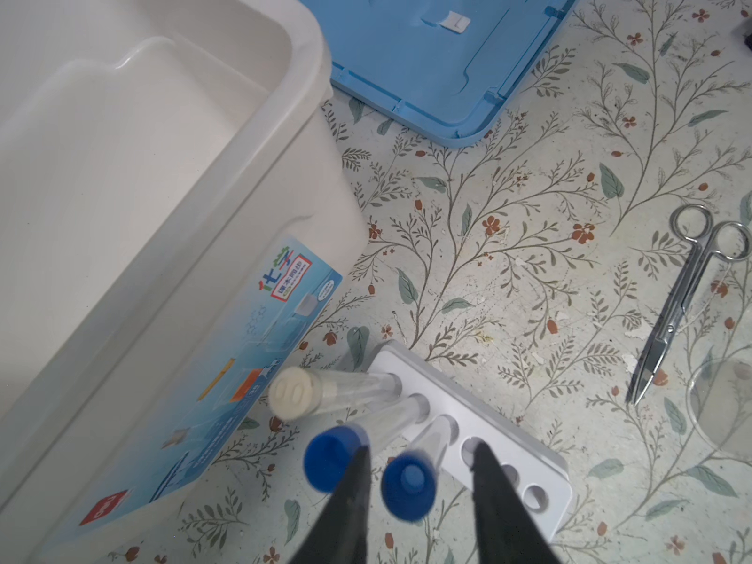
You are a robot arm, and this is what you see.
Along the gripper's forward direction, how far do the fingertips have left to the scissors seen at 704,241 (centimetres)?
17.1 centimetres
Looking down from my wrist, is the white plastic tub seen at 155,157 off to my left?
yes
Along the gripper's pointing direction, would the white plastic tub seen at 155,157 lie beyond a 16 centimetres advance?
yes
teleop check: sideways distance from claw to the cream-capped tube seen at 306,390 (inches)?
1.4 inches to the left
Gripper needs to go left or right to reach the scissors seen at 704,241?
right
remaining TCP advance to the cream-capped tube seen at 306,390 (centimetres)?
1.4 centimetres
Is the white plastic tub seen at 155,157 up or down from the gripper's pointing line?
up
